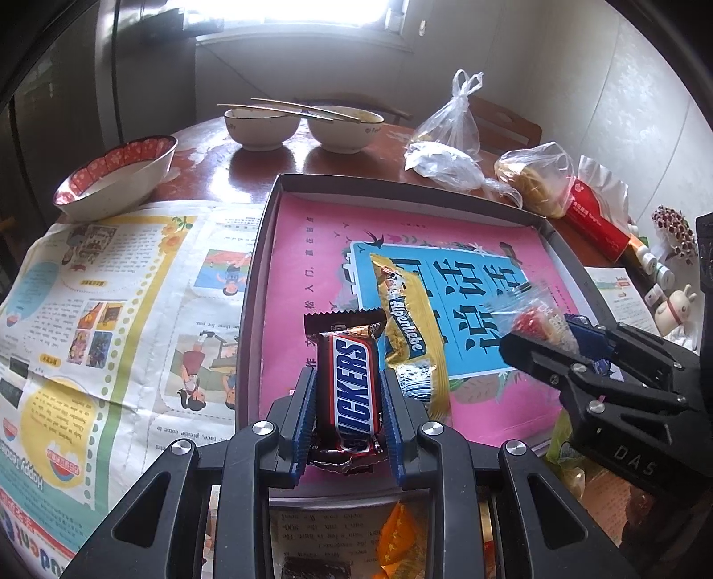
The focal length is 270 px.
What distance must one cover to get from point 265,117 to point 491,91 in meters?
1.265

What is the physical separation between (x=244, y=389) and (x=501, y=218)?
29.2cm

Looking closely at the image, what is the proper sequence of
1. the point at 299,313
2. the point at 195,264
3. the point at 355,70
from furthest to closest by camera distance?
the point at 355,70
the point at 195,264
the point at 299,313

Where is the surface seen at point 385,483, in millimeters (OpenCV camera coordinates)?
(16, 85, 110)

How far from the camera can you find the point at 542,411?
140 mm

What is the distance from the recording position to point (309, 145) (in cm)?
36.7

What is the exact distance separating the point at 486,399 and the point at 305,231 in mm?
171

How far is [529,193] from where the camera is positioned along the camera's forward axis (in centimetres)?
34.7

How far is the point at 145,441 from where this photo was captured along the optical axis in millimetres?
102

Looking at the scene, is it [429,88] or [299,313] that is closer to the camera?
[299,313]

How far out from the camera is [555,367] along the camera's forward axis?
98mm

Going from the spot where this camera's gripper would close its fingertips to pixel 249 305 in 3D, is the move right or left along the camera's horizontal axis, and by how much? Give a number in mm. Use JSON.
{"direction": "left", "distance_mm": 49}

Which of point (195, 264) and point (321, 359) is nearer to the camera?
point (321, 359)

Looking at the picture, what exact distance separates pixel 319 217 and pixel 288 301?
8.8cm

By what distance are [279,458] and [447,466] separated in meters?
0.048

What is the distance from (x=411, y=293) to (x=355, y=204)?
122 mm

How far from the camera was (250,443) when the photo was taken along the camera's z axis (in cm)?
6.9

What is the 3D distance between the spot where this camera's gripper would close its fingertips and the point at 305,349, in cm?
3.1

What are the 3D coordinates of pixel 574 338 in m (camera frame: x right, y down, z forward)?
(0.119, 0.018, 0.110)

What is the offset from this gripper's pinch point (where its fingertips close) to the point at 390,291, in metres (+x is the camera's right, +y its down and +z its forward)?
(0.022, -0.042, 0.019)

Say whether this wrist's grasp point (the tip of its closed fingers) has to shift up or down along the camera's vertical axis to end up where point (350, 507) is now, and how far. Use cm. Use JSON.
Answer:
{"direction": "down", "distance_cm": 3.4}

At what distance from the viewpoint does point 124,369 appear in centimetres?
12.2

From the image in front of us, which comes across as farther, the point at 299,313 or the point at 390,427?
the point at 299,313

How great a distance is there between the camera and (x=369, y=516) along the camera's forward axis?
104 mm

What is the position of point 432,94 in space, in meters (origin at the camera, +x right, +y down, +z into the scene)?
(0.362, -0.944, 0.928)

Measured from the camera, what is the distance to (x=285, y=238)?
0.191 m

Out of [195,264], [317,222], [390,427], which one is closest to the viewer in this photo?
[390,427]
